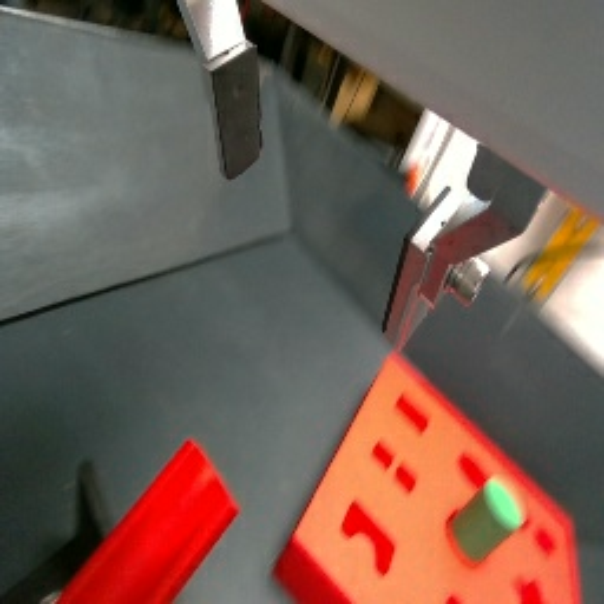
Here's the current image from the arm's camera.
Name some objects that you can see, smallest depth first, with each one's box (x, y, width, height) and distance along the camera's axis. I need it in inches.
- red block: [59, 441, 179, 163], 7.1 in
- green cylinder: [451, 479, 75, 85], 11.2 in
- red board with slots: [276, 356, 304, 248], 11.8 in

